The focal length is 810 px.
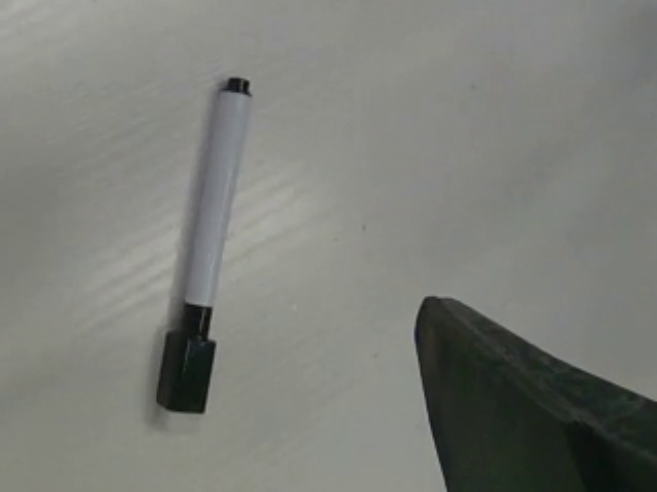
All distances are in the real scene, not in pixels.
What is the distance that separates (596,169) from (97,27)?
0.696 feet

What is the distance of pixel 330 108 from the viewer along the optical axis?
27.1 cm

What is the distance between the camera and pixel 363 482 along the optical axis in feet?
0.978

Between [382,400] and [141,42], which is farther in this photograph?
[382,400]

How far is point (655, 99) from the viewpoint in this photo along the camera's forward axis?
35.6 cm

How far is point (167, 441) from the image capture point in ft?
0.835

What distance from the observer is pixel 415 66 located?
288 millimetres

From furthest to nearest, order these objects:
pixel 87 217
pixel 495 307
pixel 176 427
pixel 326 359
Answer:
1. pixel 495 307
2. pixel 326 359
3. pixel 176 427
4. pixel 87 217

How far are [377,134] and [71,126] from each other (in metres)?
0.108

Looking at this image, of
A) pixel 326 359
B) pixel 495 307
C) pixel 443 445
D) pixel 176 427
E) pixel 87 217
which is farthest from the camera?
pixel 495 307

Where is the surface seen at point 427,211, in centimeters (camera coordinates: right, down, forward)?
(3.5, -1.3, 29.8)

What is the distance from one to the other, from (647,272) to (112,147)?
244 mm

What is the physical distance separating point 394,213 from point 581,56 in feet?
0.351

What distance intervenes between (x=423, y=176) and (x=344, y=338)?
0.065 m

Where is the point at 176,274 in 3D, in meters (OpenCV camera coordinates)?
(-0.048, 0.009, 0.249)

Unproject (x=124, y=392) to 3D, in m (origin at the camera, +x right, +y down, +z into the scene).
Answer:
(-0.063, 0.045, 0.244)

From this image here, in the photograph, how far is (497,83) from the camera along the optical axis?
309 millimetres

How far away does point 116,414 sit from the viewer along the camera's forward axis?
0.801ft

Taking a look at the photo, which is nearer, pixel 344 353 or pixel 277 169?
pixel 277 169

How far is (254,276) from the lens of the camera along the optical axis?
26.4cm

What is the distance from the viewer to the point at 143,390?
0.248 metres

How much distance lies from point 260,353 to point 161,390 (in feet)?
0.122

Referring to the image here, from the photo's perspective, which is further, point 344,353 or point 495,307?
point 495,307
